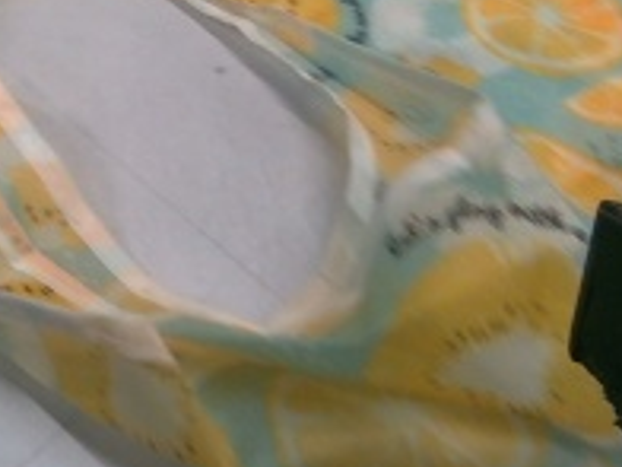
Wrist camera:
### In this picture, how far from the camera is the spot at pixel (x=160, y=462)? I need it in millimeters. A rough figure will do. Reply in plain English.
Around 147 mm.

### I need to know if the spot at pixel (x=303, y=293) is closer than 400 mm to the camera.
Yes.

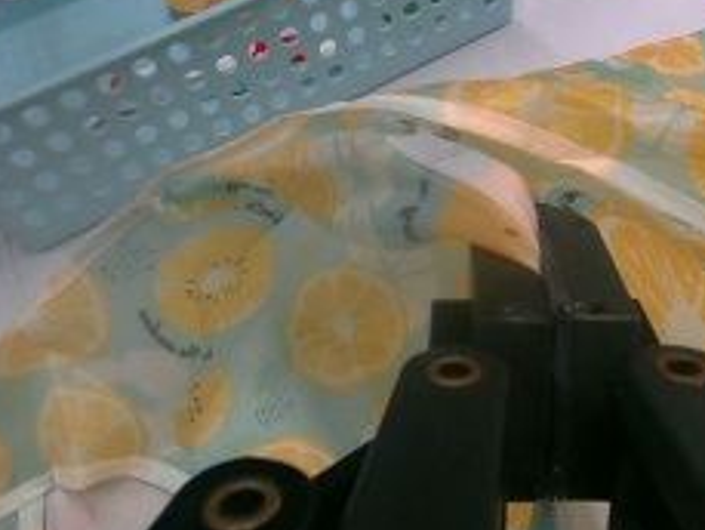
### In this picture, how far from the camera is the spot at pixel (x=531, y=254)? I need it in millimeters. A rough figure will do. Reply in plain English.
Around 95 mm.

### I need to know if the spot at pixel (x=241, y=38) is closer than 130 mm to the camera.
No.

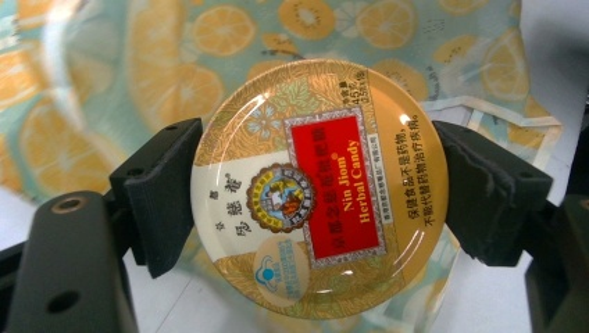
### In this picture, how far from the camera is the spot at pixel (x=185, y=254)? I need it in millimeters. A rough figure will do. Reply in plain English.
Around 179 mm.

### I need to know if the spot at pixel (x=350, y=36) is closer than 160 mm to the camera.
No.

